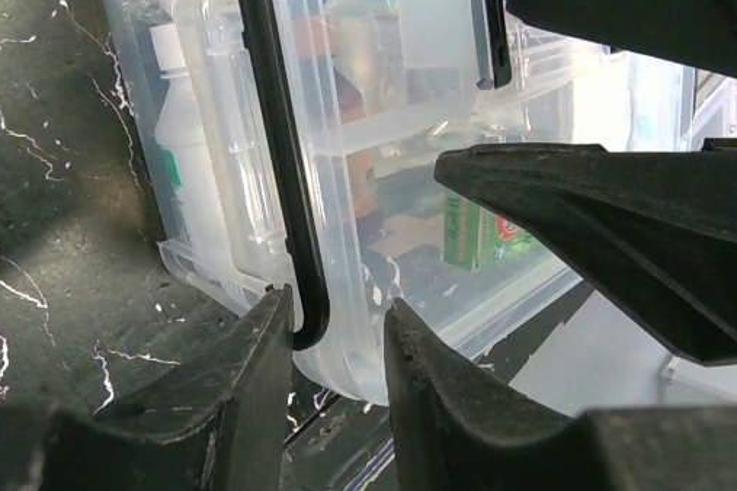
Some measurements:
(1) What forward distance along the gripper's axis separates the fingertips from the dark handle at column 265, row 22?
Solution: 24 mm.
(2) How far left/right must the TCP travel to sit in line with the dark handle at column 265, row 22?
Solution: Left 14 mm.
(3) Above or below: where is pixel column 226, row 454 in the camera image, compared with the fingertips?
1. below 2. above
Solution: 1
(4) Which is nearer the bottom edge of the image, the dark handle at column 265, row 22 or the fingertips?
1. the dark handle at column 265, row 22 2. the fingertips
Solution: 2
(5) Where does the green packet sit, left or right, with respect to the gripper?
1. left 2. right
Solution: 2
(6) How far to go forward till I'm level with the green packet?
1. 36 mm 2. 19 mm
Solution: 1
